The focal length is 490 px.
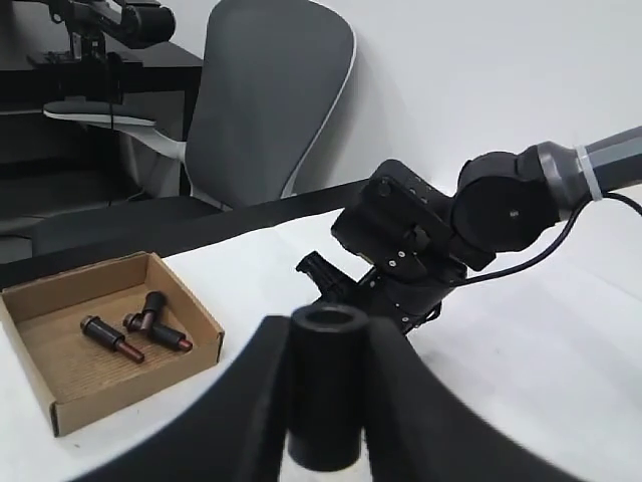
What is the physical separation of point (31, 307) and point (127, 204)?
84.5 cm

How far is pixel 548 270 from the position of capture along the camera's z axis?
74.7 centimetres

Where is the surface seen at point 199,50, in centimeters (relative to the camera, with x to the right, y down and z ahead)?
(-36.3, -49.9, 147.3)

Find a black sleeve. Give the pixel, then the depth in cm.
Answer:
[326, 403], 10.2 cm

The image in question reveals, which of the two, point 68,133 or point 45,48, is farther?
point 68,133

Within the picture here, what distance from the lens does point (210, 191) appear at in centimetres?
127.8

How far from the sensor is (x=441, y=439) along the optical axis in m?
0.069

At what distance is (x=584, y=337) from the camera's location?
61.9 cm

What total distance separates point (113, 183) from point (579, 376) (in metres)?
1.935

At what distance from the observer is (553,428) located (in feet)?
1.592

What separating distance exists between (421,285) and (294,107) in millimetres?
737

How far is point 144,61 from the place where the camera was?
1.338 m

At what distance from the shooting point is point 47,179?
2.027 metres

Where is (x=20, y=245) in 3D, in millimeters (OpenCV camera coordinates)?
(-1016, 87, 1687)

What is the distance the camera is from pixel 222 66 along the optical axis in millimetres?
1199

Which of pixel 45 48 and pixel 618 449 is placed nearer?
pixel 618 449

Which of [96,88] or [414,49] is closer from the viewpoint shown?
[414,49]

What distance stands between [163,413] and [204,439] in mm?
400
